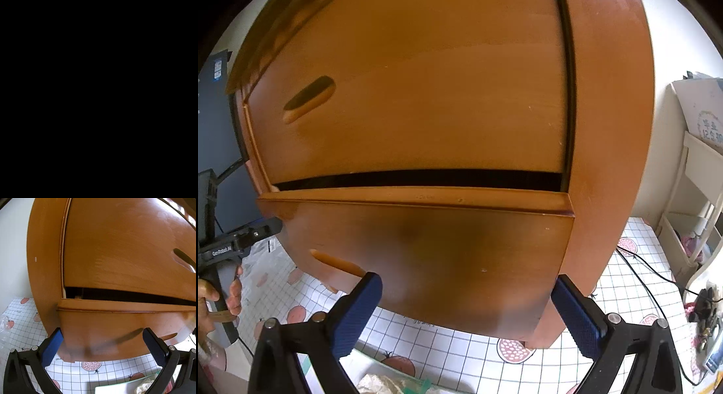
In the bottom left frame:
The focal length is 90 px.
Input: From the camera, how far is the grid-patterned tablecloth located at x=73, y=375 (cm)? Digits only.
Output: 22.3
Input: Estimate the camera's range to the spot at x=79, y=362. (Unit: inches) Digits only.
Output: 10.6
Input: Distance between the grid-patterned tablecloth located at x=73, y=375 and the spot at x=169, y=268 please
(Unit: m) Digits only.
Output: 0.414
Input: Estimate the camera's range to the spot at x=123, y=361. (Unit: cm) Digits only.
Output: 28.8
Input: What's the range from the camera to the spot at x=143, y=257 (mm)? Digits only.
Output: 133
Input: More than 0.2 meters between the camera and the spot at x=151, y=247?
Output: no
